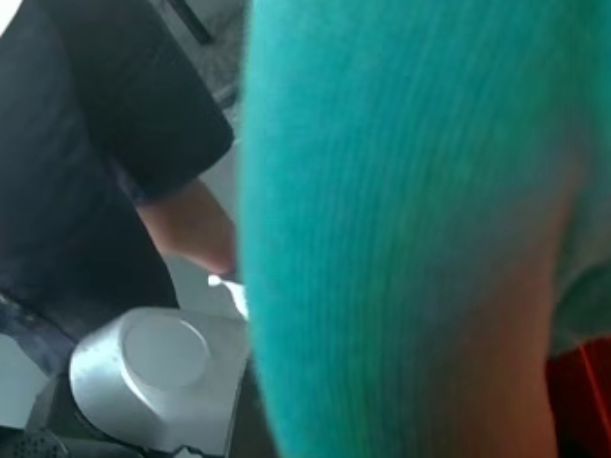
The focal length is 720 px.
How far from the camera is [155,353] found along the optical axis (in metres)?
0.419

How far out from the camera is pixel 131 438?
40.4cm

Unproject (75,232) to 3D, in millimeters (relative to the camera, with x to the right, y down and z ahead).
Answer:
(-213, 2, 694)

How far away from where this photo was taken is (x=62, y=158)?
0.668 m

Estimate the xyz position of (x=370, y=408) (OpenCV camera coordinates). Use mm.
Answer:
(5, 13, 53)

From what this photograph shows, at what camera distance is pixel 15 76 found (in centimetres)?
61.6

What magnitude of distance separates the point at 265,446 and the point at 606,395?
0.100ft

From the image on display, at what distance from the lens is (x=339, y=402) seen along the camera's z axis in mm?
54

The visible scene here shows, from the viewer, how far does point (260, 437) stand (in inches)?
2.53

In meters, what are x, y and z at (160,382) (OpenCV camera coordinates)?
(-0.078, 0.083, 0.409)

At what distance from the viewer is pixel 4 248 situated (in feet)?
2.149

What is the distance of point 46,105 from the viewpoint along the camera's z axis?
2.121 feet

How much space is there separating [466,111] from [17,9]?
595 millimetres

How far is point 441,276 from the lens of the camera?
51 millimetres

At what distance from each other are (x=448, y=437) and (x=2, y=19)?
1.953 feet

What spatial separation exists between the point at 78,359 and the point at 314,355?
0.399 m
